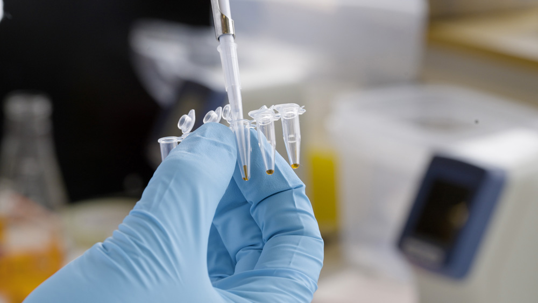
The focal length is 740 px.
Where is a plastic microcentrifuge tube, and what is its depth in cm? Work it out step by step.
Pixel: (240, 141)
Endpoints: (229, 104), (249, 178)
Apparent size = √((249 − 229)² + (178 − 104)²) = 77 px
Physical size ≈ 2.1 cm
Distance = focal length × physical size ÷ apparent size = 740 × 2.1 ÷ 77 = 20.2 cm
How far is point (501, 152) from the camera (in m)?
0.304
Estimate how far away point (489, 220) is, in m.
0.294
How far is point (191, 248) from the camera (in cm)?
18.8
